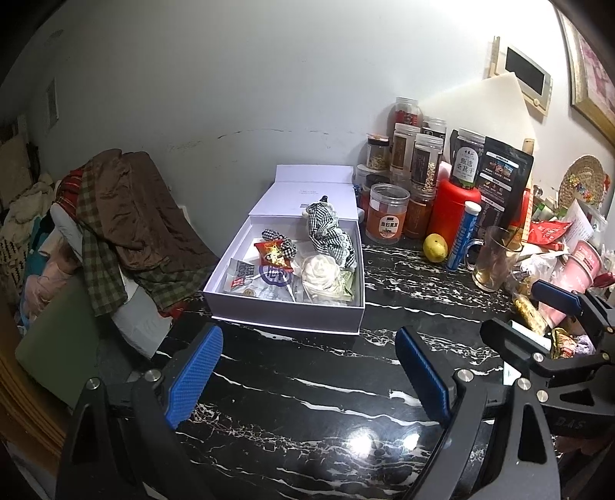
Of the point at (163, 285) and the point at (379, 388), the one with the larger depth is the point at (163, 285).
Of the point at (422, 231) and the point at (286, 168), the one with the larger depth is the point at (286, 168).
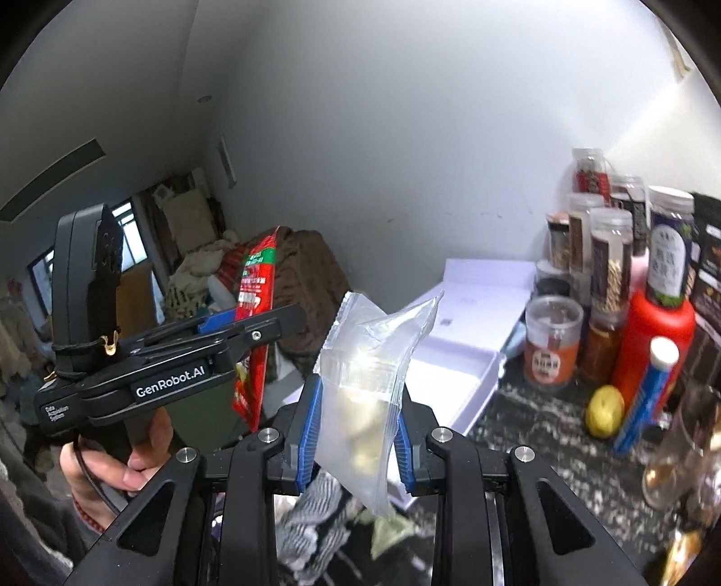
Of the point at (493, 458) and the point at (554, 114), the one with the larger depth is the point at (554, 114).
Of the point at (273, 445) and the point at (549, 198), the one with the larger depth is the point at (549, 198).
